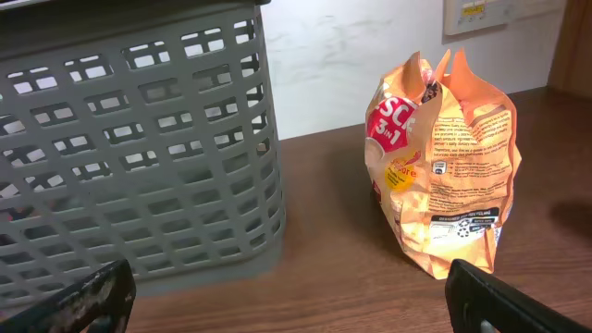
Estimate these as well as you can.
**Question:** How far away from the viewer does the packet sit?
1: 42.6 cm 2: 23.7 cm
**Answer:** 2

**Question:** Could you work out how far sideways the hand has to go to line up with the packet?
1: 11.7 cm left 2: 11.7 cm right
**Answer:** 2

